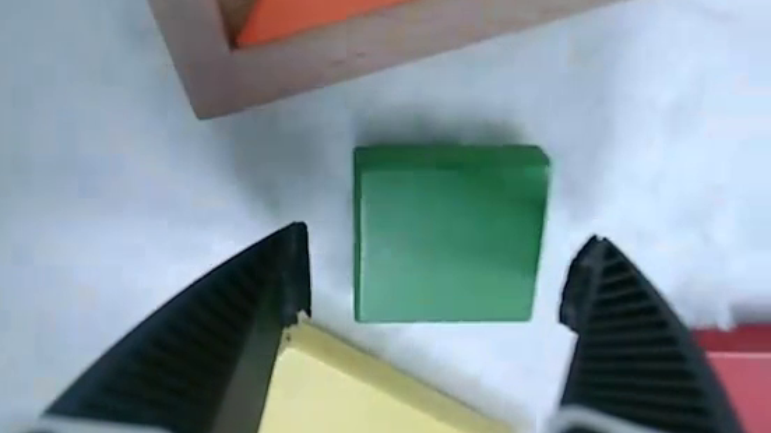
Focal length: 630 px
(1) What's the grasp width for the green square seen at x=450, y=217?
a) 33 millimeters
b) 21 millimeters
c) 13 millimeters
d) 52 millimeters
Solution: a) 33 millimeters
(2) From the camera, how far is the green square seen at x=450, y=217?
a) 110 millimeters
b) 66 millimeters
Solution: a) 110 millimeters
